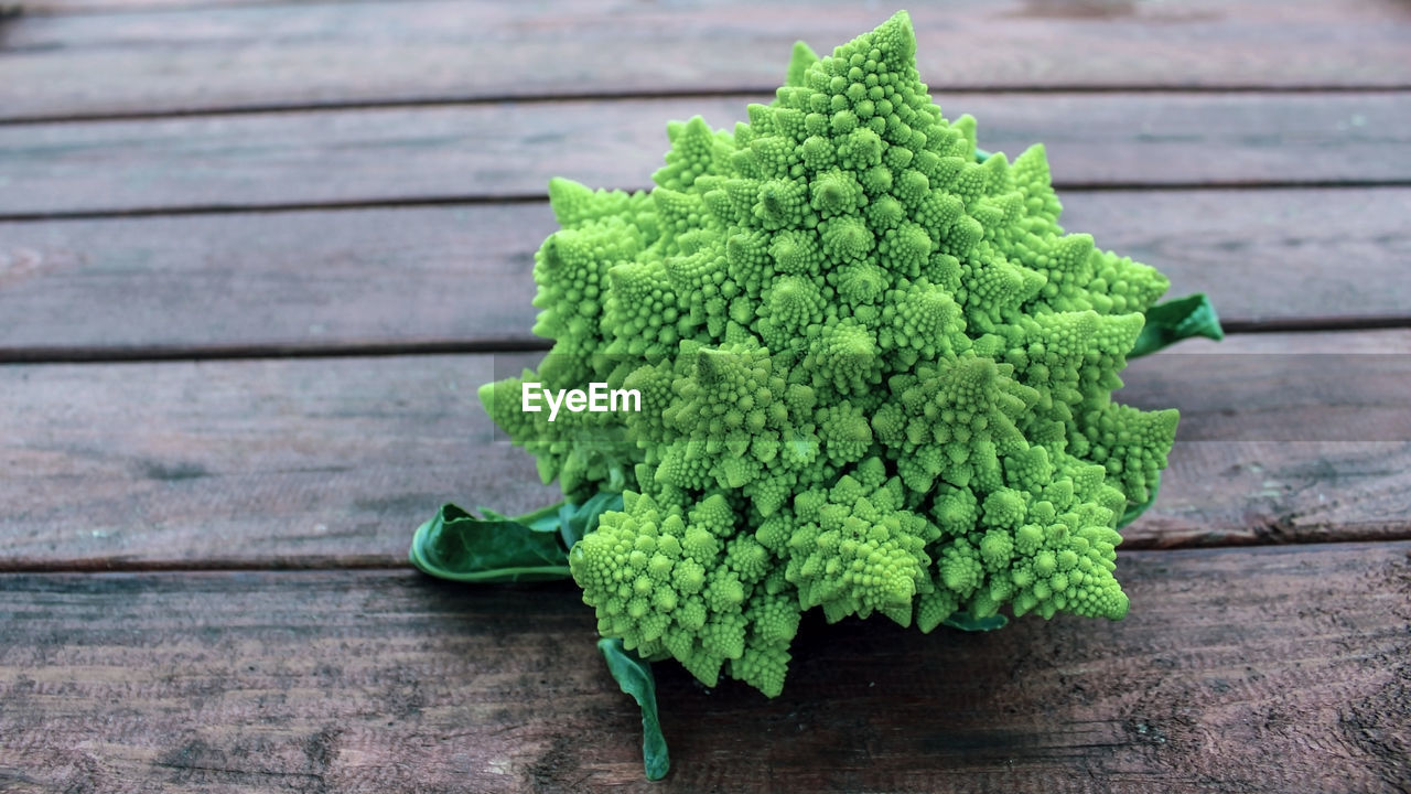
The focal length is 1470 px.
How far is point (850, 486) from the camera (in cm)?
27.9
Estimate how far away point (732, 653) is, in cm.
28.1
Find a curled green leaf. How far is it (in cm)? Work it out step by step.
Position in the image: (505, 542)
Edges: (409, 556), (621, 507)
Apparent size = √((621 - 409)² + (556 - 507)²) = 218 px
Actual size ≈ 4.7 cm
Distance from the camera = focal length × actual size / apparent size = 1470 × 4.7 / 218 = 31.7 cm
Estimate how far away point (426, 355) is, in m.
0.39
